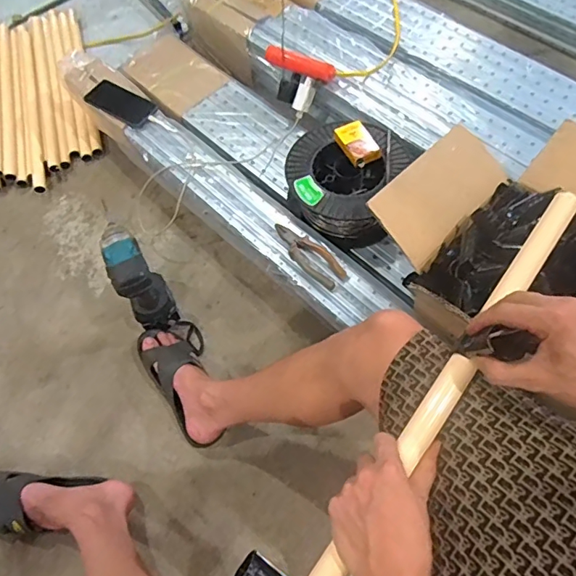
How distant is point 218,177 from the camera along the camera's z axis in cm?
98.8

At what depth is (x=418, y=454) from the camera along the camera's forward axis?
45.2cm

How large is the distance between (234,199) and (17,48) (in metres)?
0.924

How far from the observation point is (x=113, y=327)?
1021mm

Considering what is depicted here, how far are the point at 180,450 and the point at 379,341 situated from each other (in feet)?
1.707

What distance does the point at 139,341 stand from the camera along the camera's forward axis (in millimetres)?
954

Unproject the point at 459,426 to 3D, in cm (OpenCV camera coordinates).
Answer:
(16.2, 13.1, 46.3)

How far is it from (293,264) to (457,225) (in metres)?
0.290

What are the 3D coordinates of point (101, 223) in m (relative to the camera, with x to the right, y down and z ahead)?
(-0.436, -0.150, 1.145)

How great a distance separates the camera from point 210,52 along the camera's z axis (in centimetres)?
132.2

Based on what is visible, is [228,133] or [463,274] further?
[228,133]

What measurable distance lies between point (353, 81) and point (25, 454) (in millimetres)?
1010

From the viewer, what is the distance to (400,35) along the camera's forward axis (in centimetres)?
125.8

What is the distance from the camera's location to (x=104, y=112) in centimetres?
107.2

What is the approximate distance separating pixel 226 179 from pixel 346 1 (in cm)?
71.1

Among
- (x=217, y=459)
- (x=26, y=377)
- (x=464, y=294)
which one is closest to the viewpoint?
(x=464, y=294)

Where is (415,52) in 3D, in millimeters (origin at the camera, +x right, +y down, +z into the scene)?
(321, -593, 1236)

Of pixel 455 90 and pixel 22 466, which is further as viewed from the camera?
pixel 455 90

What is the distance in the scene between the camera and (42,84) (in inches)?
52.08

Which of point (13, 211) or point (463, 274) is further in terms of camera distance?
point (13, 211)

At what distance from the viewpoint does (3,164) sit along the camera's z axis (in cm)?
119.5

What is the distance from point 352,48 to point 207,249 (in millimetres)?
636

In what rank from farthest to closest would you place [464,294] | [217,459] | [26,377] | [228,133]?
[228,133] → [26,377] → [217,459] → [464,294]
